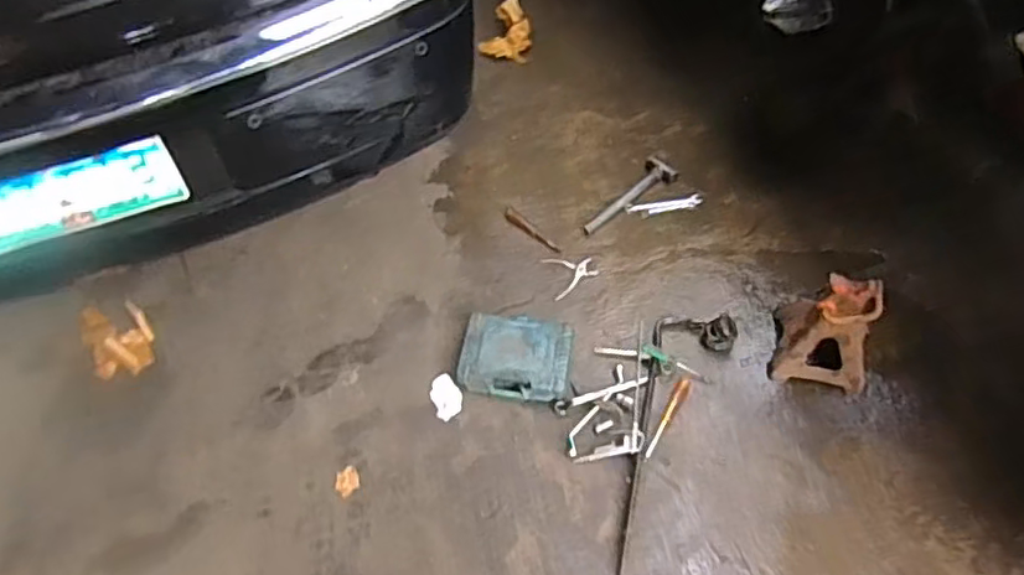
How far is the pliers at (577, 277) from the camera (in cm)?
174.7
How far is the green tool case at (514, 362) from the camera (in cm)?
160.5
